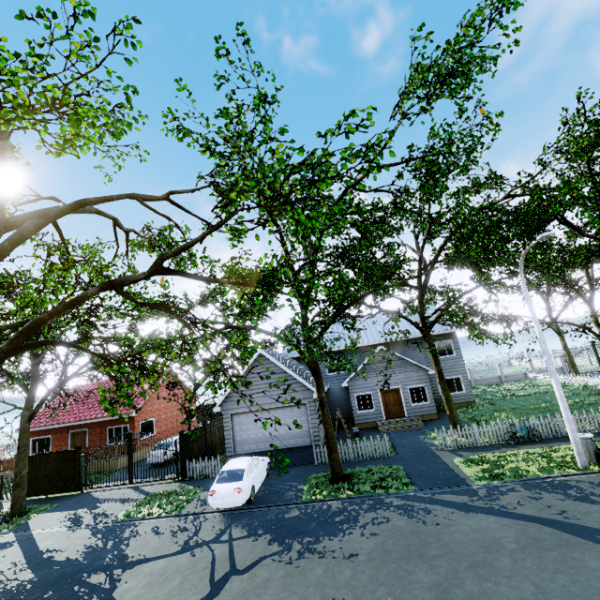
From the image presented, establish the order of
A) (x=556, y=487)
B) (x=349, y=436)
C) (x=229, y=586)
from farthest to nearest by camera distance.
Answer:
1. (x=349, y=436)
2. (x=556, y=487)
3. (x=229, y=586)

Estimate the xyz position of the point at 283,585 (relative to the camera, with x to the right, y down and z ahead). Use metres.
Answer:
(-0.41, 7.21, 7.58)

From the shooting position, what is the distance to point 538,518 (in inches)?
342

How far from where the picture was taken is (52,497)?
17.8 meters

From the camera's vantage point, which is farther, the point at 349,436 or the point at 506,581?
the point at 349,436

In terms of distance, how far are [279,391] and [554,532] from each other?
1374 cm

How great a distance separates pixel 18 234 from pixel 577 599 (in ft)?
45.9

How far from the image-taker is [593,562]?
22.3ft

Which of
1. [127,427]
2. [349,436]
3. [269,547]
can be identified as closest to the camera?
[269,547]

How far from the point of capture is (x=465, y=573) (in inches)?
278

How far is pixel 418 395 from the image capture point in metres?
22.5

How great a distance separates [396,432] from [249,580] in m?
14.3

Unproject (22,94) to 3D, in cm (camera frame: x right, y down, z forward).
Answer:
(-500, -370, 540)

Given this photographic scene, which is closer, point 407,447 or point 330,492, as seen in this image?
point 330,492

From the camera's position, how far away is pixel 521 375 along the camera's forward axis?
34562 millimetres

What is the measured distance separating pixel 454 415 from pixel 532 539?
9905mm

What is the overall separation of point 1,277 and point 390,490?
22.3m

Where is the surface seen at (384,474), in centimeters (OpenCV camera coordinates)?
(376, 775, 1329)

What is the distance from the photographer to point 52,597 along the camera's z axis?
8531 mm

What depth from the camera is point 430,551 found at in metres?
7.98

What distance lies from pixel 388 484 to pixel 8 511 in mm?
20505

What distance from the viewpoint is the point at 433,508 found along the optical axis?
10.2 m

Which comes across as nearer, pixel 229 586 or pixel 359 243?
pixel 229 586
